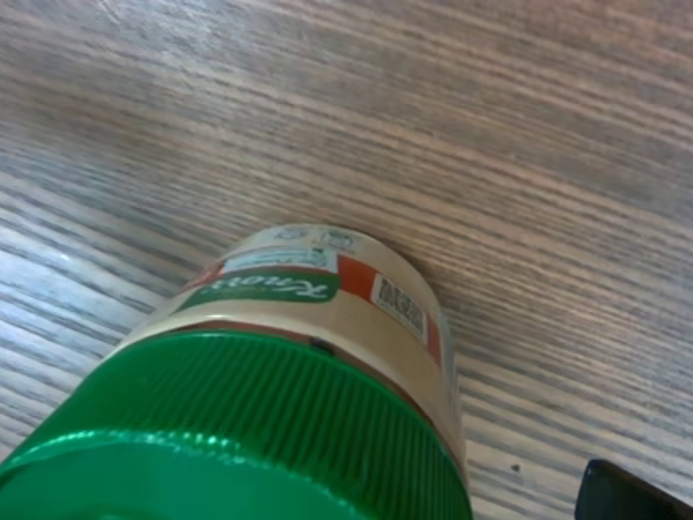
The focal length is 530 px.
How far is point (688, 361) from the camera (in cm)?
12.4
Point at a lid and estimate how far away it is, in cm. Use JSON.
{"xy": [233, 463], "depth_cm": 5.5}
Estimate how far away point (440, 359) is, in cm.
9.9
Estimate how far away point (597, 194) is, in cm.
11.5
